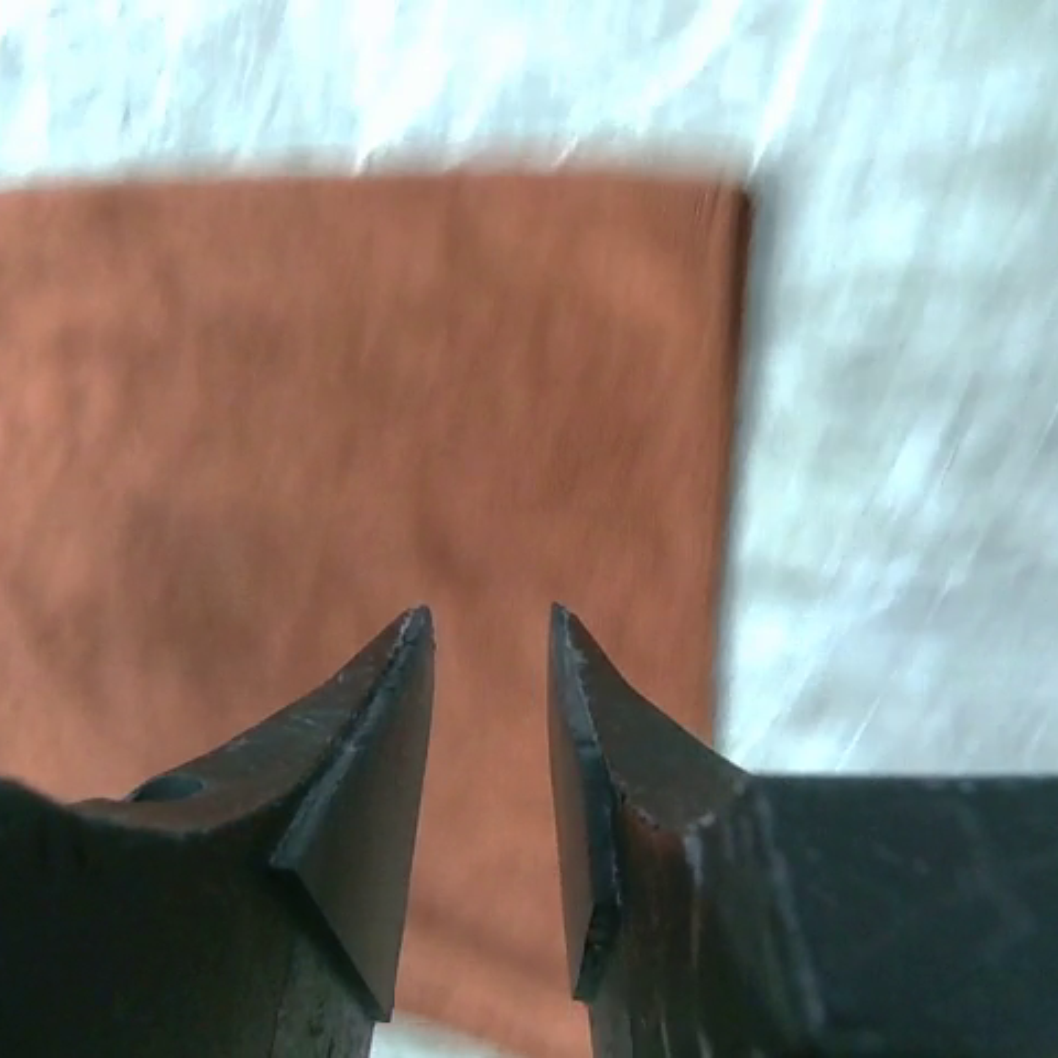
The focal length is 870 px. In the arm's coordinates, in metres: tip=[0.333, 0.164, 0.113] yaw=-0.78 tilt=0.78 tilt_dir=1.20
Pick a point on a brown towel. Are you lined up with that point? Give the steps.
Brown towel: pixel (263, 413)
Going straight down, the gripper lands at: (631, 534)
Error right in the picture ≈ -0.119 m
Error up in the picture ≈ 0.032 m
Picture right, in the arm's axes = (cos(yaw), sin(yaw)) = (cos(-0.78), sin(-0.78)) = (0.711, -0.703)
Picture up, in the arm's axes = (-sin(yaw), cos(yaw)) = (0.703, 0.711)
Move = error right × picture right + error up × picture up = -0.119 × (0.711, -0.703) + 0.032 × (0.703, 0.711) = (-0.062, 0.106) m
Target = tip + move = (0.333, 0.164) + (-0.062, 0.106) = (0.271, 0.270) m
Distance to move = √((-0.062)² + 0.106²) = 0.123 m
Lined up (within 0.02 m)? 0.123 ≥ 0.02, so no
